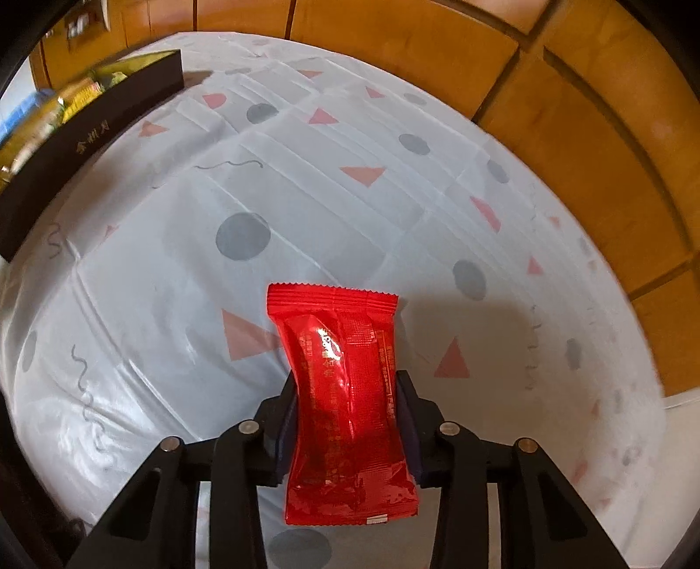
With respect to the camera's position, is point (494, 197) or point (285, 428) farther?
point (494, 197)

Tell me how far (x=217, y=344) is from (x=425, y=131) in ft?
0.848

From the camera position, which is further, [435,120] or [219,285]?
[435,120]

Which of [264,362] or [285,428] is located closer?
[285,428]

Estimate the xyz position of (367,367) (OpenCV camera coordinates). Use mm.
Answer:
(8, 25, 110)

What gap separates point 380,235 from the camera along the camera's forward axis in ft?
0.525

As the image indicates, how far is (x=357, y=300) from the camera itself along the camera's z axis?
0.122m

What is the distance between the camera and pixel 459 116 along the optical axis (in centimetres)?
25.9

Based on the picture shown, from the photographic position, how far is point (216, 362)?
0.372 feet

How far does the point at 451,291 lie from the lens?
16.1 centimetres

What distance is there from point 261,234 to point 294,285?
4.4 centimetres

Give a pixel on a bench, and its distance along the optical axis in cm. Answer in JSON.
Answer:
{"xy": [350, 145], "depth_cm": 18.3}

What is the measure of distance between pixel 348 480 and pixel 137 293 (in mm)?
137

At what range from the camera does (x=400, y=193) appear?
6.97 inches

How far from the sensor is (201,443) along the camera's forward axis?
7.2 centimetres

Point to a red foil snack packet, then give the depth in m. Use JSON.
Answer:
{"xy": [346, 377], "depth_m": 0.107}

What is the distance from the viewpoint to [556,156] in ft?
0.773

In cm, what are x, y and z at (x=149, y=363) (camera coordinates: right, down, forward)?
(-9.6, 2.8, 10.3)

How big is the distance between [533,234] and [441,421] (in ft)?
0.737
